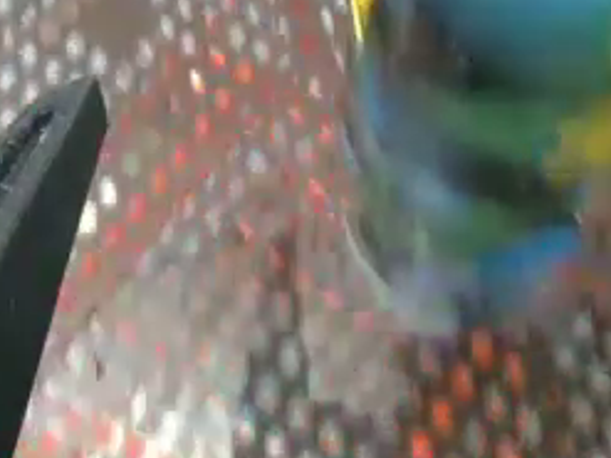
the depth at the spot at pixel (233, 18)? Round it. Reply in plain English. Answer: Its depth is about 0.26 m.
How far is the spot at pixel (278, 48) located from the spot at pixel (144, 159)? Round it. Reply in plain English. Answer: That's roughly 0.06 m.
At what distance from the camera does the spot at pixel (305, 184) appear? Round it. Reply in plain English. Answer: It's 0.25 m away.
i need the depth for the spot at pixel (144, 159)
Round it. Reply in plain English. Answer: I'd say 0.25 m.
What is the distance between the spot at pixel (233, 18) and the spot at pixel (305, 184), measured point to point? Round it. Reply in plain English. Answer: Roughly 0.06 m.
